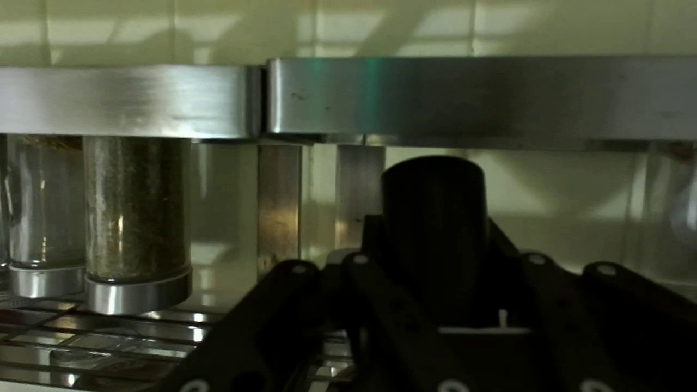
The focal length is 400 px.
Q: Distance of the spot at x=333, y=143 from the lens? Roughly is fine.
A: 9 inches
Q: Measure the straight-line distance from the rail at pixel x=480, y=100 to the spot at x=558, y=158. Roughly is fine.
A: 4 inches
Q: Work out how far the rail at pixel x=480, y=100 is from the camera's viewpoint. Roughly is fine.
A: 5 inches
Q: Depth check: which is nearer the camera, the spot at x=435, y=67 or the spot at x=244, y=41?
A: the spot at x=435, y=67
